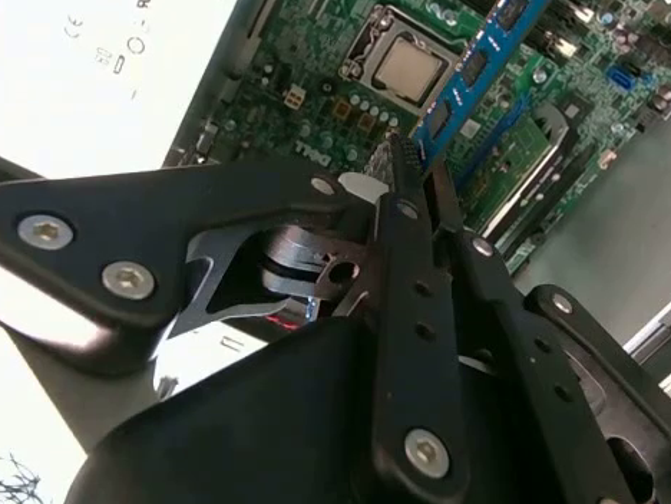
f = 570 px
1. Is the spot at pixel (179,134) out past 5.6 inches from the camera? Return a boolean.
True
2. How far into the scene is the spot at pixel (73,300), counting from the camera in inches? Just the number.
2.8
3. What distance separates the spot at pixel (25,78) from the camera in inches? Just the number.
8.8
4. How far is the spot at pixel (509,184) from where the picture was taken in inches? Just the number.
12.6
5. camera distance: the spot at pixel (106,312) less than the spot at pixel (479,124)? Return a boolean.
True
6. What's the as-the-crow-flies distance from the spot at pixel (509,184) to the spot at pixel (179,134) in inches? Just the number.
7.2
